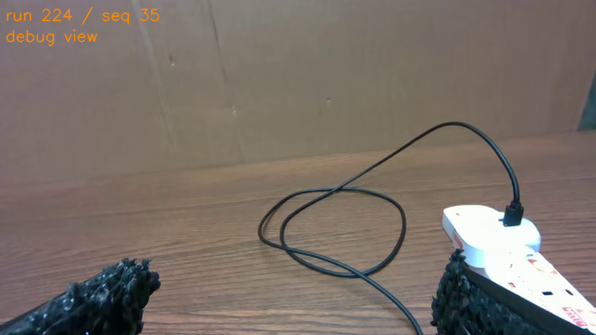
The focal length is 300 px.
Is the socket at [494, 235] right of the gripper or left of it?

Hmm, right.

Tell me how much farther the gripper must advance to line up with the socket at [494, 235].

15.7 centimeters more.

